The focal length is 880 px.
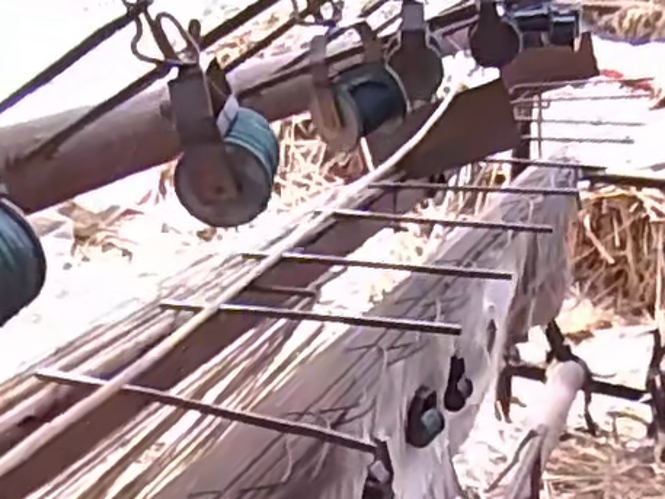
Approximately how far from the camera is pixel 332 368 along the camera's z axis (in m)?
0.983

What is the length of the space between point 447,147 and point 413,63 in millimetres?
543

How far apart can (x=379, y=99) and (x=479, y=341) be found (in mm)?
933

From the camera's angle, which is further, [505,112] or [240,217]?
[505,112]

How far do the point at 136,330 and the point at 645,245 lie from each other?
2.314 m

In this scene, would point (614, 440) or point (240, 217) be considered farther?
point (614, 440)

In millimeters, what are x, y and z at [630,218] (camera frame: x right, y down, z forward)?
(957, -98, 2818)

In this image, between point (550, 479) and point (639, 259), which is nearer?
point (550, 479)

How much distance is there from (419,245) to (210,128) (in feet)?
3.201

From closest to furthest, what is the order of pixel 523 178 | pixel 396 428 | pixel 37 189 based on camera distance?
pixel 37 189 → pixel 396 428 → pixel 523 178

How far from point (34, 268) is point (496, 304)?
124.8 centimetres

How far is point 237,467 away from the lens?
796mm

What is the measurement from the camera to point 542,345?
227.6 cm

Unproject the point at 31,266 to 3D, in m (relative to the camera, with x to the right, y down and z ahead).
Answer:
(-0.107, 0.006, 0.315)

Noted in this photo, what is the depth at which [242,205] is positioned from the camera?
1.436ft

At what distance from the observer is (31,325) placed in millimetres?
2809

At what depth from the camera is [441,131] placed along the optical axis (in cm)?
121.9

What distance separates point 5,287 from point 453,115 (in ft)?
3.170

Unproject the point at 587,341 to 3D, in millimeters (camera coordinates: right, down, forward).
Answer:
(820, 295, 2825)

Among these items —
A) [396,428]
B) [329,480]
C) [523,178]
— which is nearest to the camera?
[329,480]

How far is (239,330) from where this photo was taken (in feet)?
3.002

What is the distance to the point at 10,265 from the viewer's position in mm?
308

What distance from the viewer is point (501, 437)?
7.259ft
